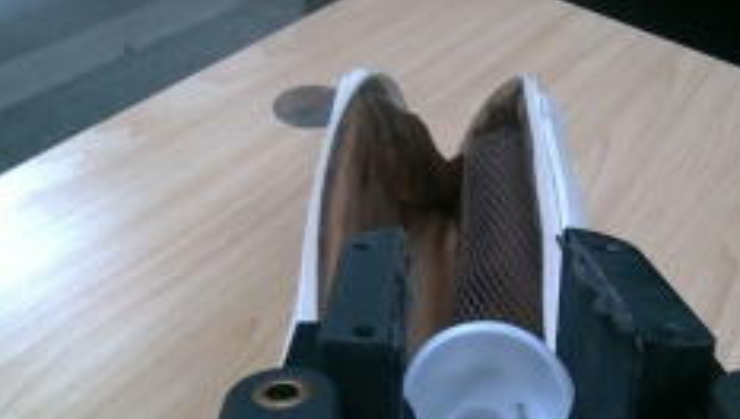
Prompt: Find out if the surface at x=112, y=71 is farther than 200 cm from the camera
Yes or no?
Response: No

Prompt: Please estimate how far the surface at x=211, y=280 lies from the surface at x=468, y=341. I need it in cm.
Response: Around 26.9 cm

Prompt: Is the surface at x=122, y=20 more than 140 cm from where the picture was taken? Yes or no?
Response: Yes

Prompt: Between the surface at x=211, y=280 and the surface at x=379, y=379, which is further from where the shot was taken?
Response: The surface at x=211, y=280

Prompt: how far away is the surface at x=192, y=163 from the camera in this shot
I need it in cm.
Response: Around 41.6 cm

Prompt: Figure out whether the surface at x=468, y=341 or the surface at x=20, y=211 is nearer the camera.
Response: The surface at x=468, y=341

Prompt: How far are the surface at x=122, y=20 and the surface at x=379, y=379 from each other? I need it in cm.
Response: Around 191.3 cm

Prompt: What distance is there between the surface at x=20, y=211 and the surface at x=112, y=71? I need it in cm.
Response: Around 135.9 cm

